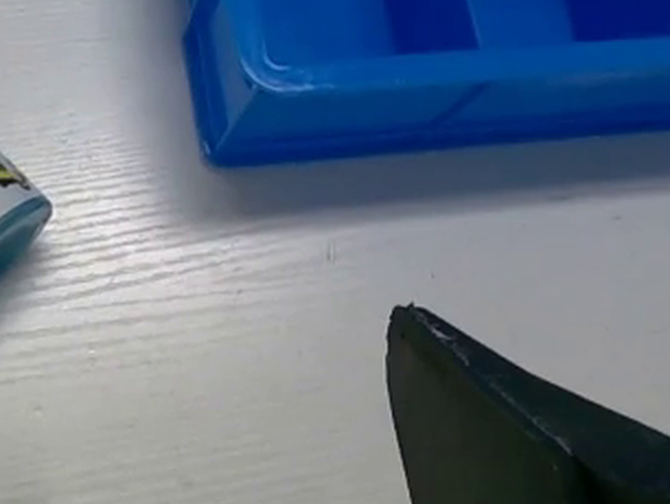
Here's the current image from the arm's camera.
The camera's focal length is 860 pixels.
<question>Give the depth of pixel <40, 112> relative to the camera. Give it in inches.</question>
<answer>Approximately 11.9 inches.</answer>
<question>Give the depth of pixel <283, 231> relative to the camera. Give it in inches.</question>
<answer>Approximately 12.8 inches.</answer>
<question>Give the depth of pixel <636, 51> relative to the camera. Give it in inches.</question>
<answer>Approximately 11.3 inches.</answer>
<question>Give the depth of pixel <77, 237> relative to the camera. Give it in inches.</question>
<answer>Approximately 11.7 inches.</answer>
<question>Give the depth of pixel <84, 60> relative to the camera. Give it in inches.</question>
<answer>Approximately 12.3 inches.</answer>
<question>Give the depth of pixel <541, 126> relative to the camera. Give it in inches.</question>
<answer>Approximately 14.0 inches.</answer>
